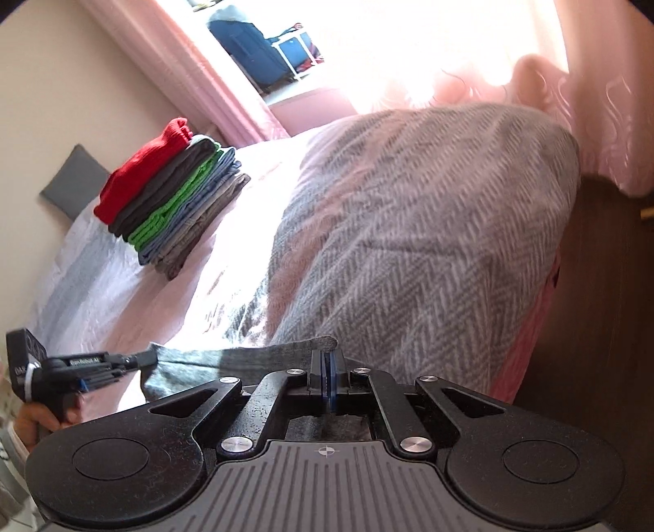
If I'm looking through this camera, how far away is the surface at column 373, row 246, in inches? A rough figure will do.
11 inches.
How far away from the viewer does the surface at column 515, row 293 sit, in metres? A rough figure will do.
0.18 metres.
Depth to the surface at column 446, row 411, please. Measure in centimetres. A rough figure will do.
7 centimetres.
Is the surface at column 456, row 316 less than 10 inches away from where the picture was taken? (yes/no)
Yes.
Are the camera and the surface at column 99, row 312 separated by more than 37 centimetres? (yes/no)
Yes.
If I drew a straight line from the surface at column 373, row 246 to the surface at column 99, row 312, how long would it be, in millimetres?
904 millimetres.
